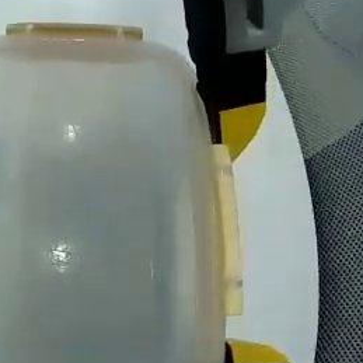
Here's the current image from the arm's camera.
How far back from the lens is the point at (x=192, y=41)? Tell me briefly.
9.7 centimetres.

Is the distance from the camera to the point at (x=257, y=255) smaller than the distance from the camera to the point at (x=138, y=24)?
yes

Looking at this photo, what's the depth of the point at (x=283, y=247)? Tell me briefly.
Somewhere near 19.9 centimetres.

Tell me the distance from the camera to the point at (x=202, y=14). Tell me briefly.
8.4 centimetres or so.

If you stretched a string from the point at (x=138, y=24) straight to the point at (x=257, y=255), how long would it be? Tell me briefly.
Best guess: 20.1 centimetres.

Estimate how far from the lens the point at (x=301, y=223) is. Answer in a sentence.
It's about 21.3 centimetres away.

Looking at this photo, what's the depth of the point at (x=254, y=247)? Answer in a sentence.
I'd say 18.9 centimetres.

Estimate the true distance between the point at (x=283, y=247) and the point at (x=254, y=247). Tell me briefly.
Approximately 2.7 centimetres.

